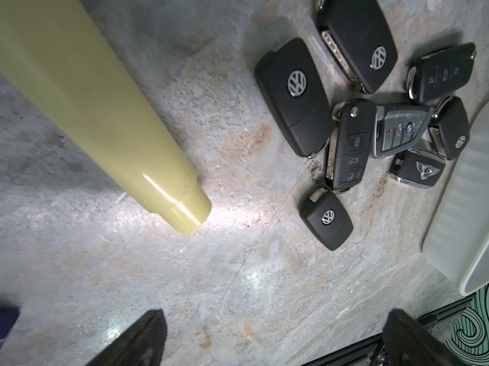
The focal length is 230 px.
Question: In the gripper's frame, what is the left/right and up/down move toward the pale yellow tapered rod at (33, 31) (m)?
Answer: Go 0.071 meters to the left and 0.098 meters up.

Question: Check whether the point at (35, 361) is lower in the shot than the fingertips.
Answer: Yes.

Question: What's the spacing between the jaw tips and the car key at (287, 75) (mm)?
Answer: That's about 113 millimeters.

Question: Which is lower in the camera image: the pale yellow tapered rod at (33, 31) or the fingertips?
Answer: The fingertips are lower in the camera image.

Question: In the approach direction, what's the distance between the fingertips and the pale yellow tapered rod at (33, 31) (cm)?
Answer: Approx. 1.8 centimeters.

